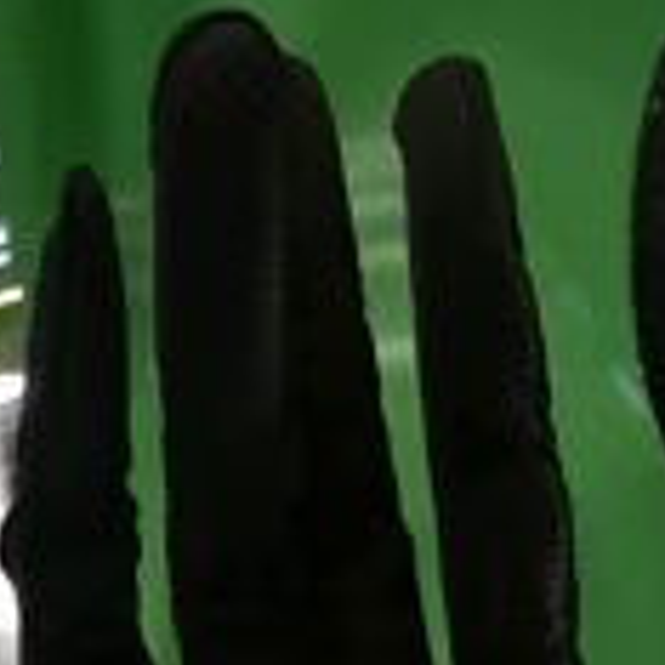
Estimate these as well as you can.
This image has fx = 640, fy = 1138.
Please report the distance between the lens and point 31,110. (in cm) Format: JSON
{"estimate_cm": 124.7}
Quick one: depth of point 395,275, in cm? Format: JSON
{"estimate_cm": 115.1}
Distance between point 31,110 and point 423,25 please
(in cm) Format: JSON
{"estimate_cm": 75.5}
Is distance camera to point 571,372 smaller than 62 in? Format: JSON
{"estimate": true}
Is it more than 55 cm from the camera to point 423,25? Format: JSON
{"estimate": true}
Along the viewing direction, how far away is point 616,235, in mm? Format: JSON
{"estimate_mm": 1112}
